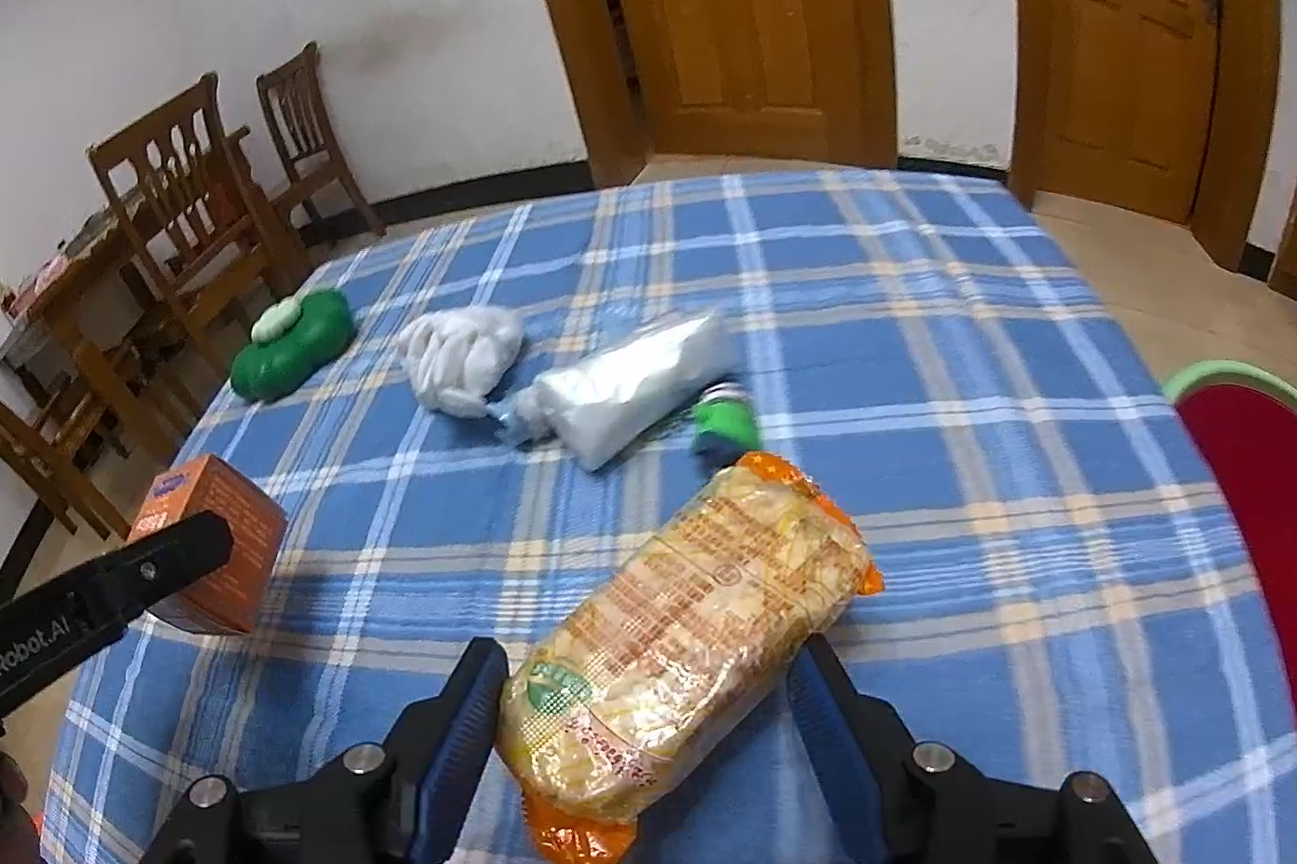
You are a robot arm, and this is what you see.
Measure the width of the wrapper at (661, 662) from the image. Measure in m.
0.039 m
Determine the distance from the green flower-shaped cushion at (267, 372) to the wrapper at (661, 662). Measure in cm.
30.7 cm
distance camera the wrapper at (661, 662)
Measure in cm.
10.5 cm
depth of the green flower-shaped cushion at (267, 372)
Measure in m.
0.281 m
